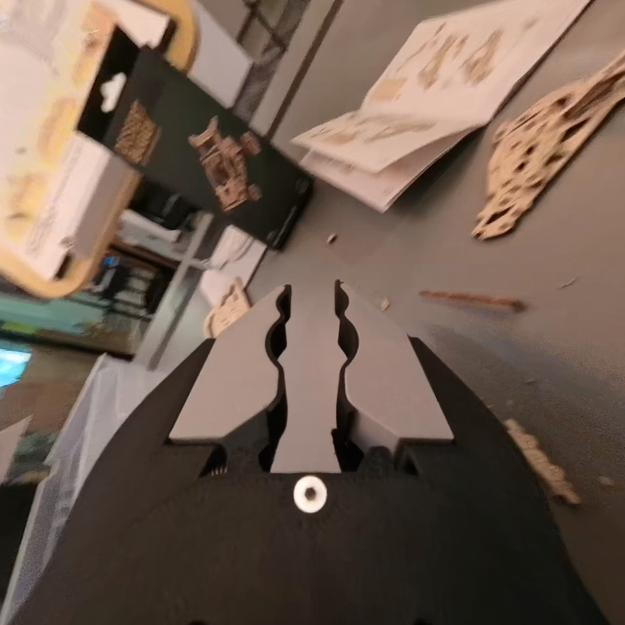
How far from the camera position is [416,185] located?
0.20 m

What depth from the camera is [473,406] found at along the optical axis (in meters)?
0.07

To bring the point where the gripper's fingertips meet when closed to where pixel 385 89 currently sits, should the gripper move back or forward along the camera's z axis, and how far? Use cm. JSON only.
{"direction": "forward", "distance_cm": 11.4}

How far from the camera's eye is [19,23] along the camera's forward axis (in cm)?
26.9

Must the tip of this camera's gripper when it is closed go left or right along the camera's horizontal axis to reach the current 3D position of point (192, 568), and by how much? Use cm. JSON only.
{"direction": "left", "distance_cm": 1.9}

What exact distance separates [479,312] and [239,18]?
237.53 inches

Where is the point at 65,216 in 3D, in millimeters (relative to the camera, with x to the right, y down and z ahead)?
(-261, -101, 277)

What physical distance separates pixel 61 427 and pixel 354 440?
3.76 m

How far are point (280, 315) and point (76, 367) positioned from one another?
3804 mm

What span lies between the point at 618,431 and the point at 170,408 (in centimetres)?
15.8

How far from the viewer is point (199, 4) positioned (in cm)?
330.9

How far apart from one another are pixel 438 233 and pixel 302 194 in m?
0.18

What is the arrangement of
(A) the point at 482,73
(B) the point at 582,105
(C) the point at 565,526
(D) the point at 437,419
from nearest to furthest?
1. (D) the point at 437,419
2. (C) the point at 565,526
3. (B) the point at 582,105
4. (A) the point at 482,73

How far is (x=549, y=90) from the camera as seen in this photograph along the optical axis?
6.13 inches

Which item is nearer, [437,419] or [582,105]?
[437,419]

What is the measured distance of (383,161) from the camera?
172 millimetres

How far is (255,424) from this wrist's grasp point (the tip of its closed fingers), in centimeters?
9.7

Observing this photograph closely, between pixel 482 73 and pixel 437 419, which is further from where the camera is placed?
pixel 482 73

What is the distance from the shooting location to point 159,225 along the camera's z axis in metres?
1.87

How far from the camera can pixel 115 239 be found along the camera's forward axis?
2.21 metres

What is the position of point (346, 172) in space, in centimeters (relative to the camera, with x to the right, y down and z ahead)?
(3.0, -12.3, 23.1)

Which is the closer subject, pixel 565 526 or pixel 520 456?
pixel 520 456

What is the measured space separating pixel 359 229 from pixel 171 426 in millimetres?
212

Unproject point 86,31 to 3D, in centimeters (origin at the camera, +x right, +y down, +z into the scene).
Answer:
(-22.6, -28.2, 26.3)

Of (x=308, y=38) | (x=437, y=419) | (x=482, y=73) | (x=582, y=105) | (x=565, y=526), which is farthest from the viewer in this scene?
(x=308, y=38)

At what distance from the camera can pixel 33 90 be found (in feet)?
0.90

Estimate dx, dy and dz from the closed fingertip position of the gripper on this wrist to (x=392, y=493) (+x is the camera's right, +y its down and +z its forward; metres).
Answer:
(0.015, 0.049, -0.102)
